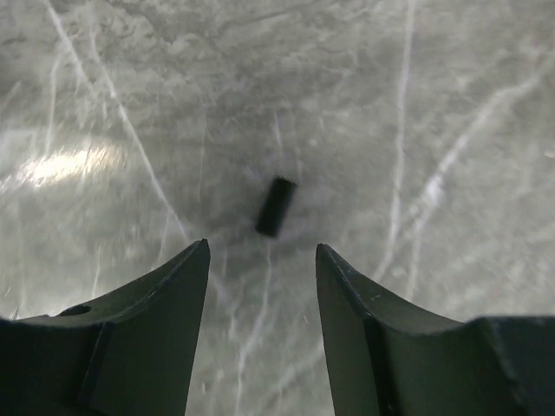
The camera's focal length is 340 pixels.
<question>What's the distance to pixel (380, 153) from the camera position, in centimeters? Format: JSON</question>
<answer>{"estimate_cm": 19.2}</answer>
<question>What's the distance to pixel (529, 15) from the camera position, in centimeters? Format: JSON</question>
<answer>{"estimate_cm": 20.6}</answer>
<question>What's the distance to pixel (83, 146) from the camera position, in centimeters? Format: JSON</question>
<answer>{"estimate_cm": 14.6}</answer>
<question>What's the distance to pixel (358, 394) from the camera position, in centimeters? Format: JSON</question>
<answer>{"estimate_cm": 7.4}</answer>
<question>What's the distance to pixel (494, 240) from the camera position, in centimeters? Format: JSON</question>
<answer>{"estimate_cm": 23.1}</answer>
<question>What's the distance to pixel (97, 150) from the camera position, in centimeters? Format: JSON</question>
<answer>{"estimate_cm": 14.8}</answer>
